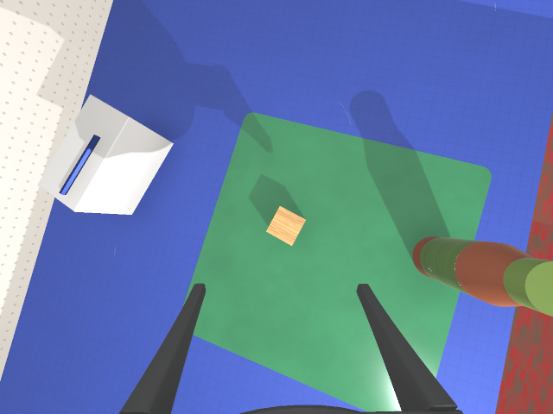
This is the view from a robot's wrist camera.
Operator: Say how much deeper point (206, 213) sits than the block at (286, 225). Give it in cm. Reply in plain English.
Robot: The depth of point (206, 213) minus the depth of the block at (286, 225) comes out to 4.7 cm.
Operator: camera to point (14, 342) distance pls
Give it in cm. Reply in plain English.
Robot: In this image, the depth of point (14, 342) is roughly 28.7 cm.
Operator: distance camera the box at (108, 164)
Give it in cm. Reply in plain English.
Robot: From the viewpoint of this photo, the box at (108, 164) is 21.3 cm away.
